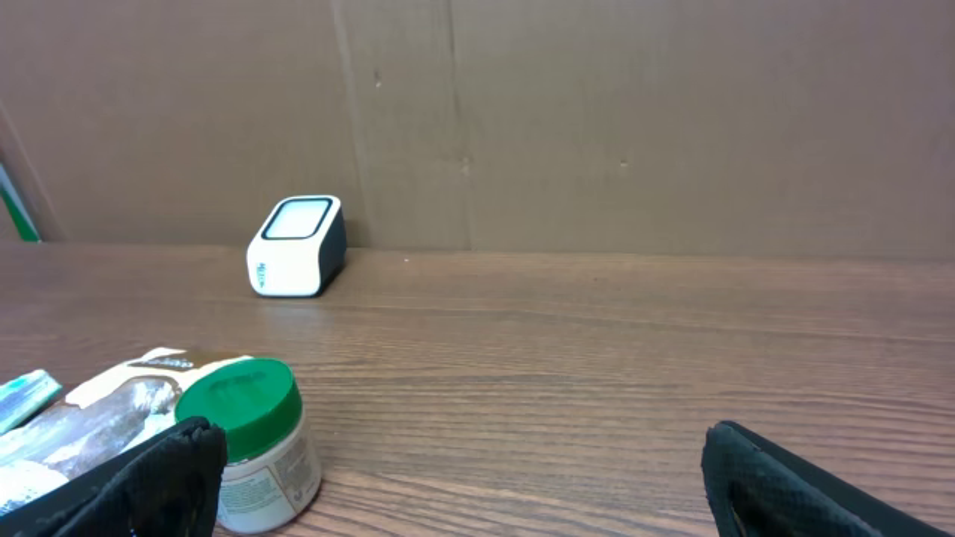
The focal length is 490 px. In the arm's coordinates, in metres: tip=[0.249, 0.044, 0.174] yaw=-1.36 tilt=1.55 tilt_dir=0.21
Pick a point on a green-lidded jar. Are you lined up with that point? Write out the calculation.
Green-lidded jar: at (246, 397)
Where the gripper would land if it went straight down: below the image
Gap right in the image ≈ -0.138 m
Gap up in the image ≈ 0.143 m
Image right, in the arm's axes = (cos(yaw), sin(yaw)) = (cos(-1.36), sin(-1.36)) = (0.209, -0.978)
Image up, in the arm's axes = (-sin(yaw), cos(yaw)) = (0.978, 0.209)
Move = gap right × image right + gap up × image up = -0.138 × (0.209, -0.978) + 0.143 × (0.978, 0.209) = (0.111, 0.165) m
New position = tip + move = (0.249, 0.044) + (0.111, 0.165) = (0.360, 0.209) m
Length of the move = √(0.111² + 0.165²) = 0.199 m
Lined up (within 0.02 m)? 0.199 ≥ 0.02, so no
